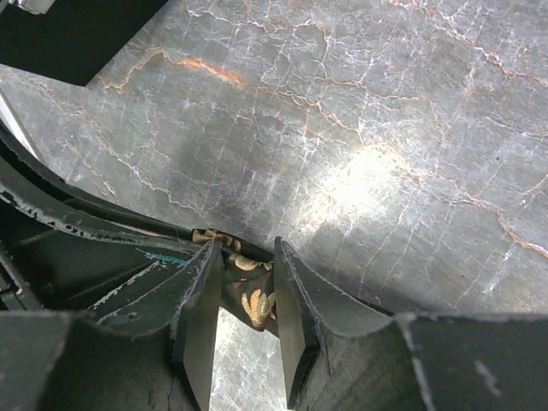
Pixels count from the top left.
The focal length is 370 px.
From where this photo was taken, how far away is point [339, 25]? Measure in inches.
About 7.3 inches.
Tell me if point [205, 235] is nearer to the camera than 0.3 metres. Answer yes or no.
yes
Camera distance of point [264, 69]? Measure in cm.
It's about 20.6 centimetres away.
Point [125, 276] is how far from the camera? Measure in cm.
Estimated at 16.1 centimetres.
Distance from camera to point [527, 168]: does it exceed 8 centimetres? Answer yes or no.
yes
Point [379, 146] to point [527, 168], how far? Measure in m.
0.059 metres
